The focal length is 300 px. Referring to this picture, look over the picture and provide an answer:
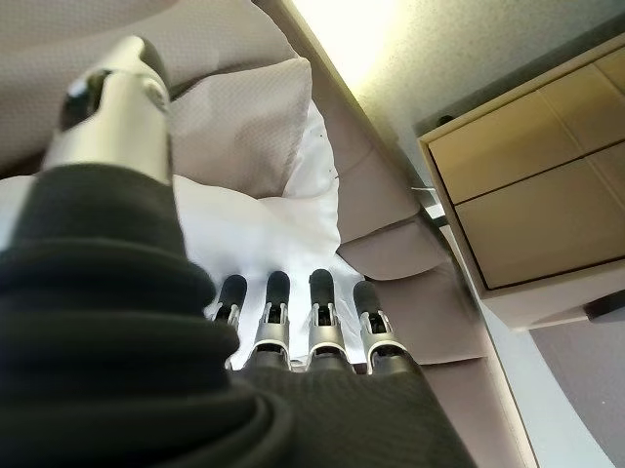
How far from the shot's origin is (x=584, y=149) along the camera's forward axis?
370 millimetres

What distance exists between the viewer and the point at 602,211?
340mm

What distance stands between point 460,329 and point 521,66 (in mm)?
459

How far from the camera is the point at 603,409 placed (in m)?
0.540

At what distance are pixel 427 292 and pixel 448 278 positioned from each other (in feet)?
0.169

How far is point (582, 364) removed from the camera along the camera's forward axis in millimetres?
577

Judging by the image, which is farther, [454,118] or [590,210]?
[454,118]

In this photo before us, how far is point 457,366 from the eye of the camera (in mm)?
585

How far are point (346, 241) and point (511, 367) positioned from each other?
1.496ft

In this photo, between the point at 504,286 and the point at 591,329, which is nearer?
the point at 504,286

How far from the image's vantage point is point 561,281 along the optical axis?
35.6 centimetres

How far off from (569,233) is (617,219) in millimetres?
42

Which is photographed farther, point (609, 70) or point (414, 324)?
point (414, 324)

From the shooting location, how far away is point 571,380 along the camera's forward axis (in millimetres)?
578

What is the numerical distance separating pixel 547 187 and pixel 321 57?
312 mm

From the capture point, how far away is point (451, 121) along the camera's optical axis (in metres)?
0.484

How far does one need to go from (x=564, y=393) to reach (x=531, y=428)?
90 millimetres

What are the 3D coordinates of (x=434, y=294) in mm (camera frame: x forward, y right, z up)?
(616, 283, -160)

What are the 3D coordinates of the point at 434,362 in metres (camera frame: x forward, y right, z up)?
(0.597, 0.273, -0.283)

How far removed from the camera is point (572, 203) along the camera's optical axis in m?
0.357

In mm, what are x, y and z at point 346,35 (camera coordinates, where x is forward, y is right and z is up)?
(426, 74, 246)
